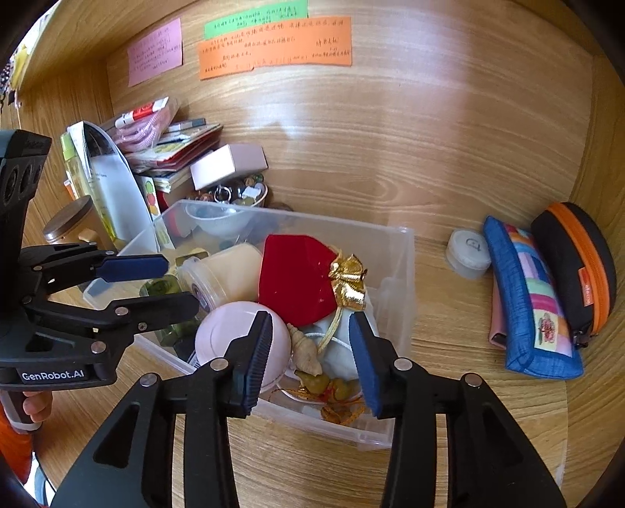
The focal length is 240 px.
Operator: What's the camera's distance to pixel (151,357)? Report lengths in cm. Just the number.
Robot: 18.3
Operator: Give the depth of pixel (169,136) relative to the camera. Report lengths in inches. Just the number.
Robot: 9.8
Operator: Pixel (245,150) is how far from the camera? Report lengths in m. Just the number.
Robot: 0.263
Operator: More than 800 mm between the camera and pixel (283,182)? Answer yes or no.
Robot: no
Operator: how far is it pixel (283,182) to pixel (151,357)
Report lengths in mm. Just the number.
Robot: 270
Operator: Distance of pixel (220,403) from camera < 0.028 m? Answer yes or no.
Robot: no
